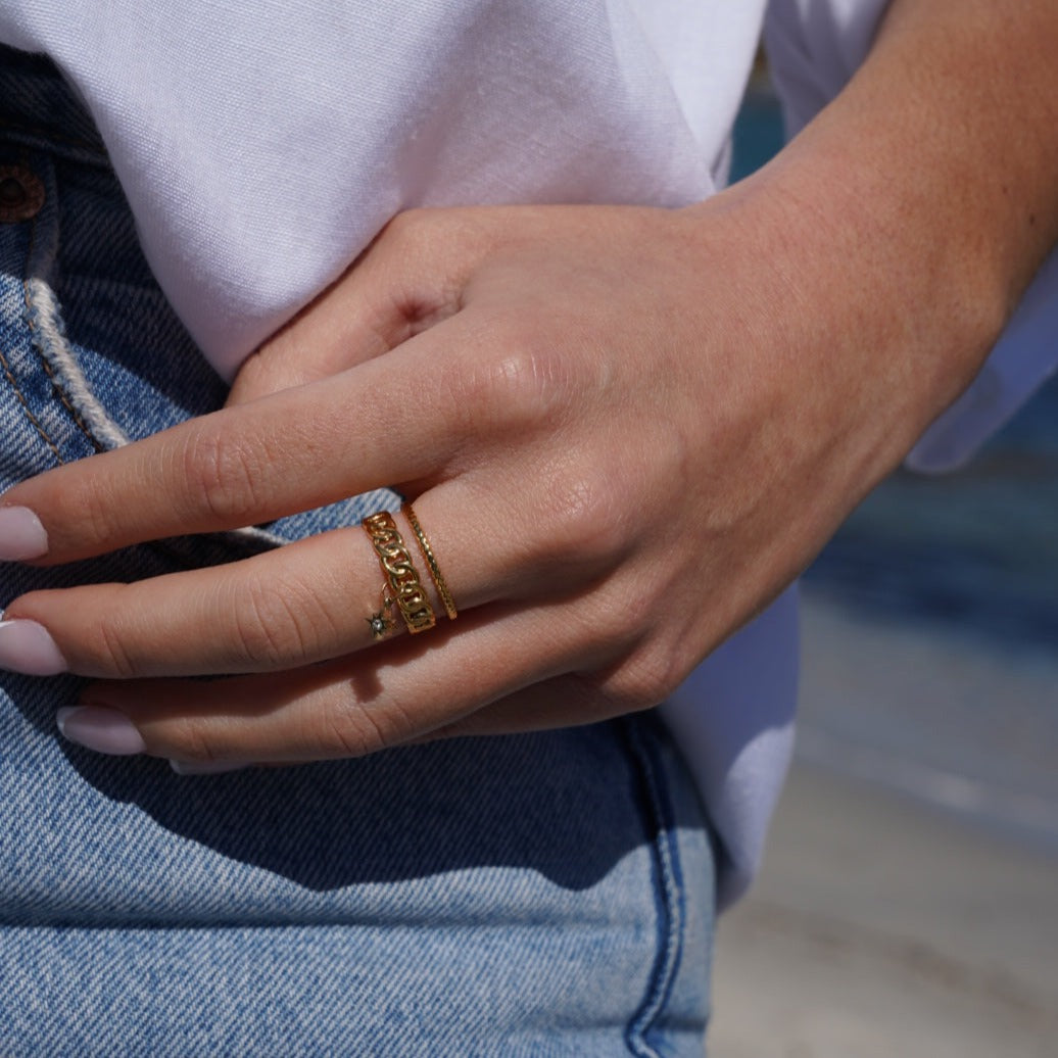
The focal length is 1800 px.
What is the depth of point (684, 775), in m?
0.364
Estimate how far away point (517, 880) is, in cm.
32.8
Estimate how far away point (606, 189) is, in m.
0.322
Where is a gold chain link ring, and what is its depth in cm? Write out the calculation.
Position in the image: (399, 575)
Edge pixels: (377, 515), (419, 632)
Apparent size = √((419 − 377)² + (632 − 515)²) = 124 px
True size ≈ 1.9 cm
Depth = focal length × true size ÷ apparent size = 1800 × 1.9 ÷ 124 = 27.6 cm
